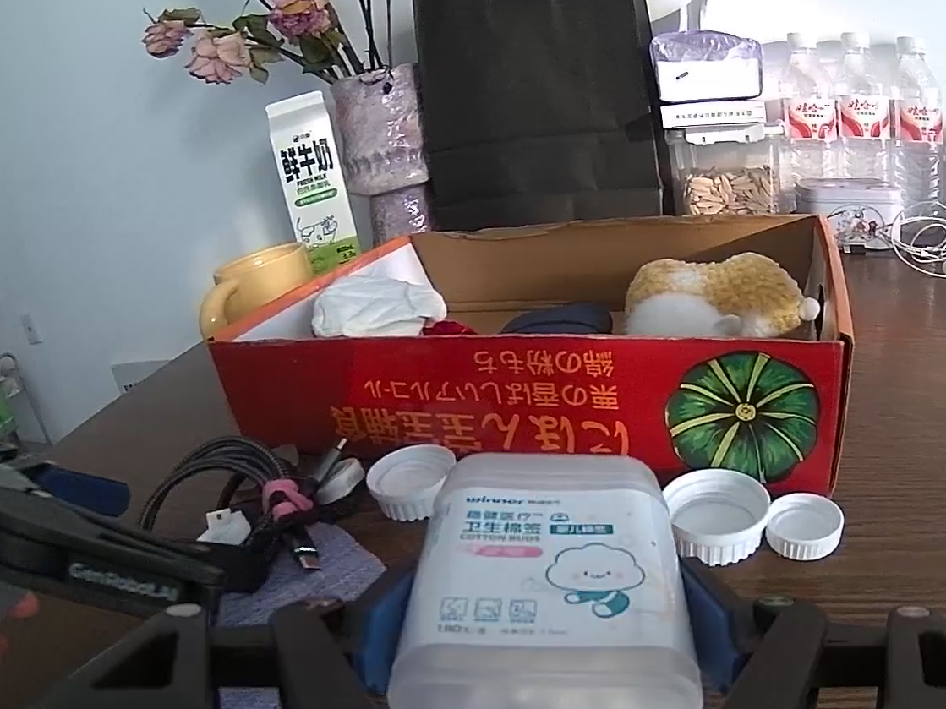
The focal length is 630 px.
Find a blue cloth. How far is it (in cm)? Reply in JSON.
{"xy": [347, 570], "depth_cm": 23.5}
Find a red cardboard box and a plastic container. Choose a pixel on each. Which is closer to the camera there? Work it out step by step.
Red cardboard box: pixel (559, 395), depth ≈ 25.4 cm
Plastic container: pixel (545, 627), depth ≈ 10.5 cm
Depths: 10.5 < 25.4
Answer: plastic container
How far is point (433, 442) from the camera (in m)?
0.295
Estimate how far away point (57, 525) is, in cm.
14.0
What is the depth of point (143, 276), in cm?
104.0
